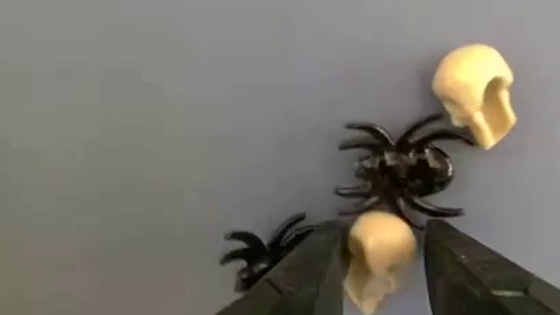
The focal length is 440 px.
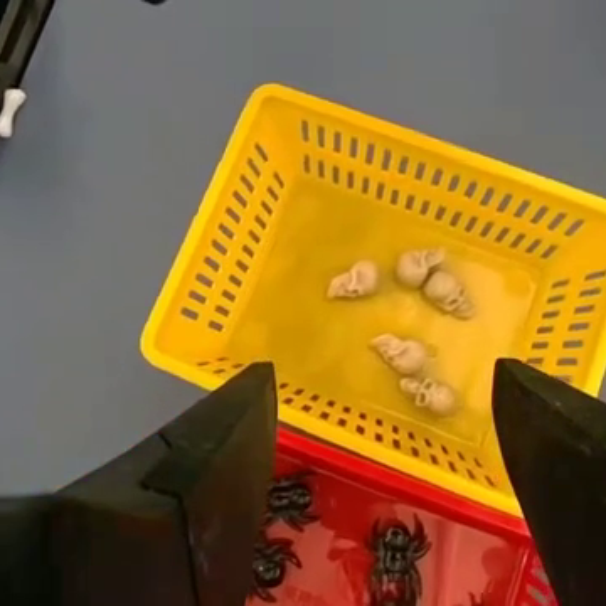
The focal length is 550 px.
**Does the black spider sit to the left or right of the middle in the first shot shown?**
right

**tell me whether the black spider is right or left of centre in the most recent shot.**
right

